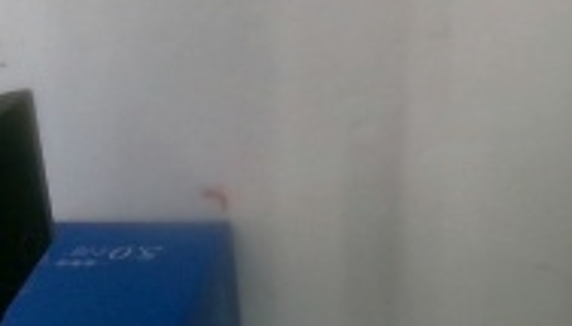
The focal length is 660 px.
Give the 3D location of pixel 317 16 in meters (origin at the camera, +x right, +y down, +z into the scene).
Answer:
(0.011, -0.051, 0.225)

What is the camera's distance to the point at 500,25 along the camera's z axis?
0.219m

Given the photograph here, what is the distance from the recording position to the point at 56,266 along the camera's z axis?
8.79 inches

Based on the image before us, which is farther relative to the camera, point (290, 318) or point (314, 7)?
point (290, 318)

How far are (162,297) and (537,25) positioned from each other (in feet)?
0.492

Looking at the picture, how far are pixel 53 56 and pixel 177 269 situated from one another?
91 mm

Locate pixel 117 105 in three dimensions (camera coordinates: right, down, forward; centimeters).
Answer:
(-6.2, -2.2, 24.4)

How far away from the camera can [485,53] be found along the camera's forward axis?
223mm

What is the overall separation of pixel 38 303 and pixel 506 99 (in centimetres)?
16.5

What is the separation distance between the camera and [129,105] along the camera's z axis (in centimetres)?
24.3

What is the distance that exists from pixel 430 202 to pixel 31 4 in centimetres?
16.1

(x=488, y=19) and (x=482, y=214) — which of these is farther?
(x=482, y=214)

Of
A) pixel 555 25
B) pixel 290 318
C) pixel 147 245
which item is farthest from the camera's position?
pixel 290 318

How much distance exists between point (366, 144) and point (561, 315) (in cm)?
9.9

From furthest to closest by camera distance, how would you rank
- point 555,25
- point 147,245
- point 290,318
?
point 290,318
point 147,245
point 555,25

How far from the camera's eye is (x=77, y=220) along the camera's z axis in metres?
0.261

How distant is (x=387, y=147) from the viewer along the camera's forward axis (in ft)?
0.779

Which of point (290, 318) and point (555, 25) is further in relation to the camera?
point (290, 318)

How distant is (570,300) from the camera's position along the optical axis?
249 mm

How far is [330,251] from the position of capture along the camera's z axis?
0.832ft

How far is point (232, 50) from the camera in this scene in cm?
23.2

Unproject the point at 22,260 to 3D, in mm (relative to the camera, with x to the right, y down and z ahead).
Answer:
(-36, 13, 93)
